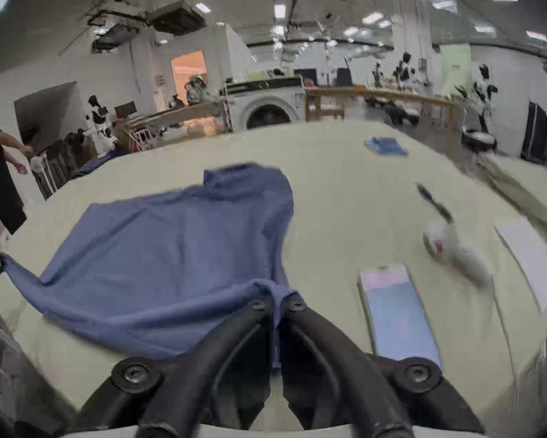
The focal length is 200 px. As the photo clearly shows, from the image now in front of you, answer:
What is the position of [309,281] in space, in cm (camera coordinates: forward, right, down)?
(25.7, 4.8, 8.5)

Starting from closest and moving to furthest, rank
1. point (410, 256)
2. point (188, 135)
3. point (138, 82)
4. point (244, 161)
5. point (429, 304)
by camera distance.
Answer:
point (429, 304)
point (410, 256)
point (244, 161)
point (188, 135)
point (138, 82)

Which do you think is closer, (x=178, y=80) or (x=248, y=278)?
(x=248, y=278)

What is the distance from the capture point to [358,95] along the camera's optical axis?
1.29 meters

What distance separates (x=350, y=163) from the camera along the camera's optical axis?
52.1 centimetres

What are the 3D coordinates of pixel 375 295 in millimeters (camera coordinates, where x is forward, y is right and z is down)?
(216, 126, 97)

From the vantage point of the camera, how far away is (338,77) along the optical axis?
160.5 cm

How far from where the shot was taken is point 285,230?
33.1 cm

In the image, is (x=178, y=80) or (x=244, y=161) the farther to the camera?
(x=178, y=80)

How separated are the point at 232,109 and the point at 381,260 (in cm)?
151.0

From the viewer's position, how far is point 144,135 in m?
3.74

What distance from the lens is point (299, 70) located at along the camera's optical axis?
20.594ft

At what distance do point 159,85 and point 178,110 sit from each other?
5368mm

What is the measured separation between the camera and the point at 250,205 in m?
0.40

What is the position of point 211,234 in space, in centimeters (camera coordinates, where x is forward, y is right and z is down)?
(34.3, -11.1, 2.8)

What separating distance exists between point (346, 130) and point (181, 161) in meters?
0.75

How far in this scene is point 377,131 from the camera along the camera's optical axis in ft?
2.58

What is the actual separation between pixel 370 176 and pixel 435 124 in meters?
5.16

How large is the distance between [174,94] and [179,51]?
151.3 centimetres

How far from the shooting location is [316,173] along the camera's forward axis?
0.49 metres

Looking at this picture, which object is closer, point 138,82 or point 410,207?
point 410,207

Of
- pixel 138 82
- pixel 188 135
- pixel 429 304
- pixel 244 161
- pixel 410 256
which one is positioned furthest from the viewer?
pixel 138 82

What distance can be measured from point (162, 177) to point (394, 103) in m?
4.54
